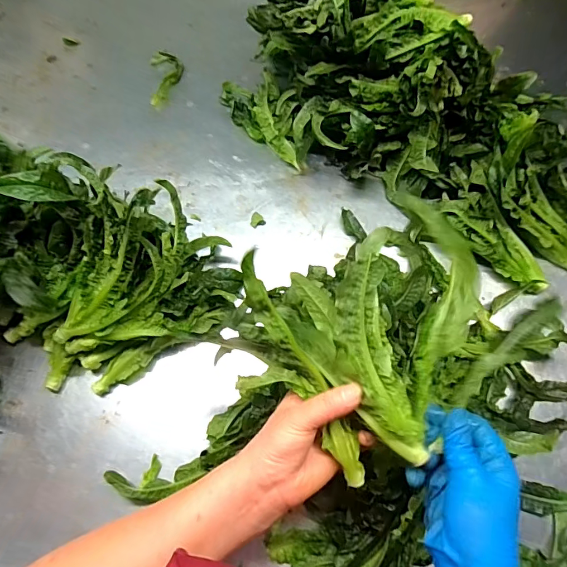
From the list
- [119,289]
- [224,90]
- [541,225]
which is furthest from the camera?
[224,90]

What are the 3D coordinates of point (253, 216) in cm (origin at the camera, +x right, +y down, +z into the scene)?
(-4.1, -9.0, 55.5)

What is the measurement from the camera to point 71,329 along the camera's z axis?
17.46 inches

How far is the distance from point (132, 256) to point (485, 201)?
41.3 centimetres

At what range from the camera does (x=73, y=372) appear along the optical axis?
478mm

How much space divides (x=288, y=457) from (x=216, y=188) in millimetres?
384

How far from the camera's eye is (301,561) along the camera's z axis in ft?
1.326

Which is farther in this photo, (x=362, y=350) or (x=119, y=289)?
(x=119, y=289)

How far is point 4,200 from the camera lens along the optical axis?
0.416 meters

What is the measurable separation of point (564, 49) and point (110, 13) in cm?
74.6

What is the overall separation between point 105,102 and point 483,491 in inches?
26.87

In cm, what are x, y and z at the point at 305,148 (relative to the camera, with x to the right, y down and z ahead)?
(2.9, -17.5, 54.0)

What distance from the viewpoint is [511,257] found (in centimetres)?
50.5

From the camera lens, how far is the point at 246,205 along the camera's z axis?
56.3 centimetres

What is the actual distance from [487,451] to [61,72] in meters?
0.763

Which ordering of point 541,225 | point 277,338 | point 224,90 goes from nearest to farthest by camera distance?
1. point 277,338
2. point 541,225
3. point 224,90

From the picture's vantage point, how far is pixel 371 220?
1.827 feet

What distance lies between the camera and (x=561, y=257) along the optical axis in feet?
1.686

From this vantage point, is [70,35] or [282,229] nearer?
[282,229]

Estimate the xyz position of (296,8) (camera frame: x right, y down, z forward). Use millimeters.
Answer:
(15, -310, 469)

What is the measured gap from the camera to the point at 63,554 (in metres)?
0.303

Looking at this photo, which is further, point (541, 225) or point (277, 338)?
point (541, 225)

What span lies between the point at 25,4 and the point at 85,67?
0.187m
